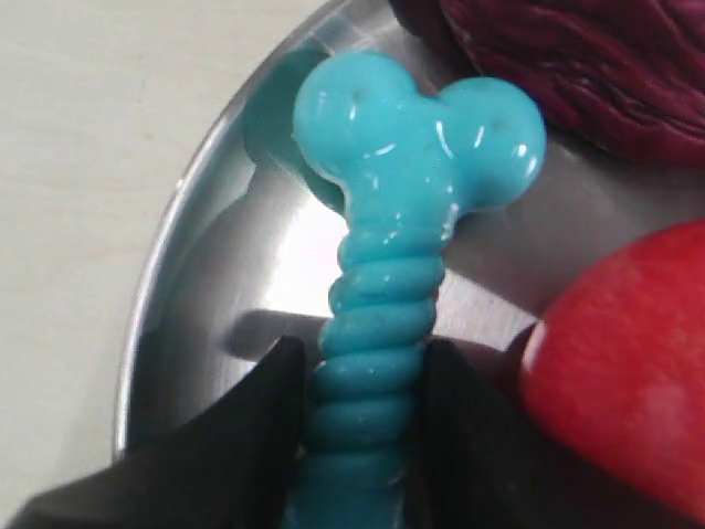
depth to the turquoise bone at column 408, row 155 (millimetres) = 112
depth reading for the silver plate at column 199, row 244 (millimetres) = 127
distance camera to the spot at pixel column 123, row 104 (millimetres) = 141
